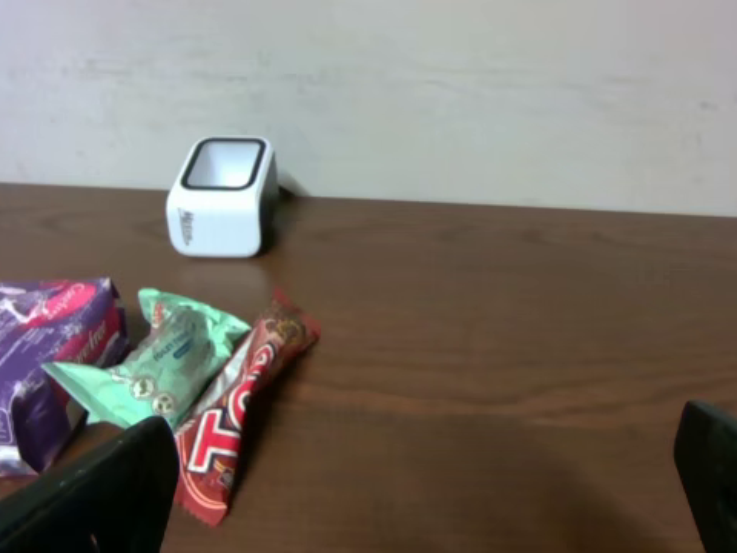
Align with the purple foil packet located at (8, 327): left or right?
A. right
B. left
B. left
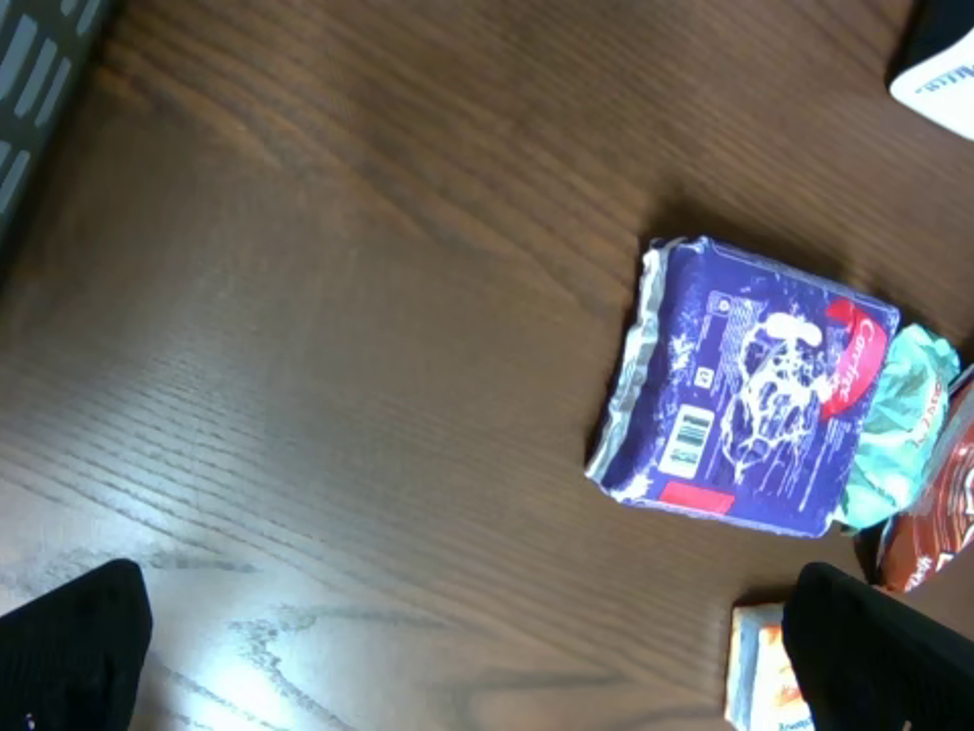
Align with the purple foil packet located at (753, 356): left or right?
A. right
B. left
A. right
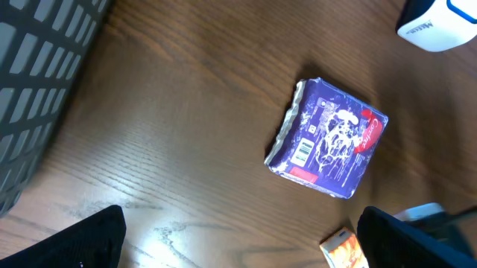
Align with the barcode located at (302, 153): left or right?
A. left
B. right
B. right
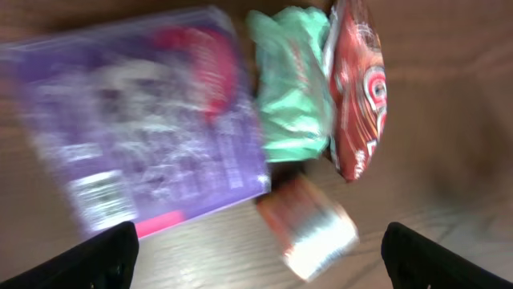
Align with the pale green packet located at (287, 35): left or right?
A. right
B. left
A. right
